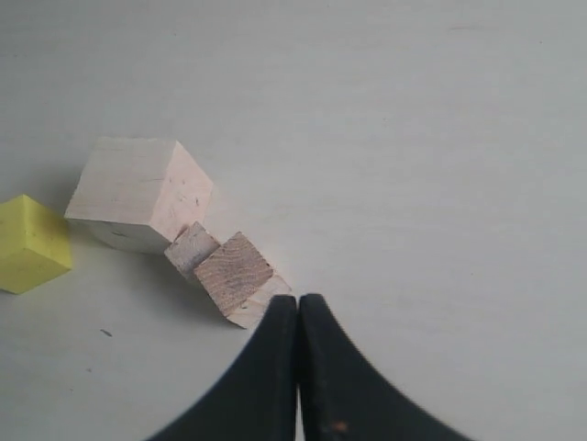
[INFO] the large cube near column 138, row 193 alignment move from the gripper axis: Left by 12.1 cm, then down by 4.6 cm
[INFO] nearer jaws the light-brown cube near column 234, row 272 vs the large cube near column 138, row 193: The light-brown cube
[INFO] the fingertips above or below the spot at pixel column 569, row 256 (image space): Below
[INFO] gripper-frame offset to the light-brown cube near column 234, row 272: Left by 4.3 cm, then down by 9.5 cm, then forward by 20.2 cm
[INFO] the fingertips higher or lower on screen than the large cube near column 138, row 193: Lower
